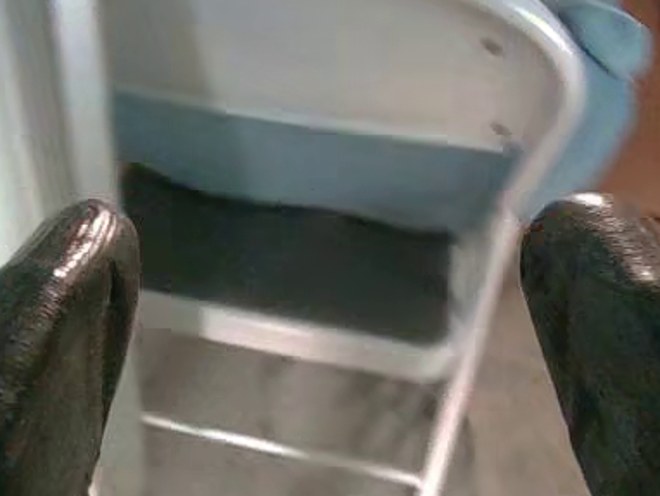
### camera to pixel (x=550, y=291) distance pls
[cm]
9.5 cm.

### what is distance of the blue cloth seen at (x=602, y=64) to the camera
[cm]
Maybe 44.7 cm.

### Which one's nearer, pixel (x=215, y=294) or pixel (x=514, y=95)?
pixel (x=514, y=95)

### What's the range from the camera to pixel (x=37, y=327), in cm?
Roughly 6.8 cm from the viewpoint.

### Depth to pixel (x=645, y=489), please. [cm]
About 7.4 cm.

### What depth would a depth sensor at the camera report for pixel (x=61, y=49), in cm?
I'd say 30.7 cm.

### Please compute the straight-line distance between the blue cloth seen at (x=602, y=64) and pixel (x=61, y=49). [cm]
approx 32.6 cm

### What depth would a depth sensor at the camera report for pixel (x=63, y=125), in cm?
The camera is 33.4 cm from pixel (x=63, y=125).

